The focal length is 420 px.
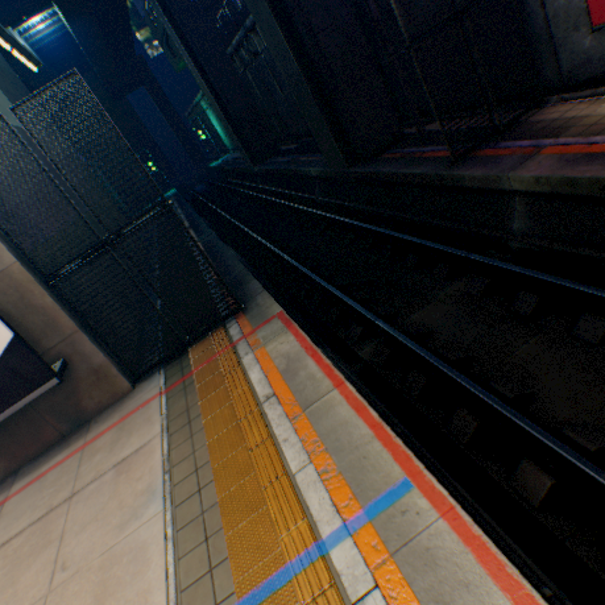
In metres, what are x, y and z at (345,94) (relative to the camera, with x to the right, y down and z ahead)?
(1.19, -5.91, 11.76)

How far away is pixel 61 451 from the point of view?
731 centimetres

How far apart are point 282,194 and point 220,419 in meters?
17.1

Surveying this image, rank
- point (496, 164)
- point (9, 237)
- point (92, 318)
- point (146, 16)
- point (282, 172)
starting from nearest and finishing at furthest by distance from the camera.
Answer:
point (9, 237), point (92, 318), point (496, 164), point (282, 172), point (146, 16)

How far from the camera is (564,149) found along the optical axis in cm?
707

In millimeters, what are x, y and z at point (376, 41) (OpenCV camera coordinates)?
(2219, -8016, 12730)

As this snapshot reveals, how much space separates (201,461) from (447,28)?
339 inches

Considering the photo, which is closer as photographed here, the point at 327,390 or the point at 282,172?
the point at 327,390

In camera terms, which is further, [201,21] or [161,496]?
[201,21]

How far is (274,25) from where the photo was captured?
11.5 metres

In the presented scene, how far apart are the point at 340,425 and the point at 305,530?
1.14m

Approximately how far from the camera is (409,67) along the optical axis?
12174 millimetres

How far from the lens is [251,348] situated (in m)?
6.93

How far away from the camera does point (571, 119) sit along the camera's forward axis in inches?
309

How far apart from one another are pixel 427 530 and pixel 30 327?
678 cm

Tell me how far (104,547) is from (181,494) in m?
1.02

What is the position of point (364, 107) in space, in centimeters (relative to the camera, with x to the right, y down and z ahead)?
(175, -565, 1205)

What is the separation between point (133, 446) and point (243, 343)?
2.29m

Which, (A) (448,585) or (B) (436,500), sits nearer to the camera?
(A) (448,585)

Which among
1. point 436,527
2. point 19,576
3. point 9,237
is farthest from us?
point 9,237

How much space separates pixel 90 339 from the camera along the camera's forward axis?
7.33m

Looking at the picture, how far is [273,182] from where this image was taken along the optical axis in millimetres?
22509

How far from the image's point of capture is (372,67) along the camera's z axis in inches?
464
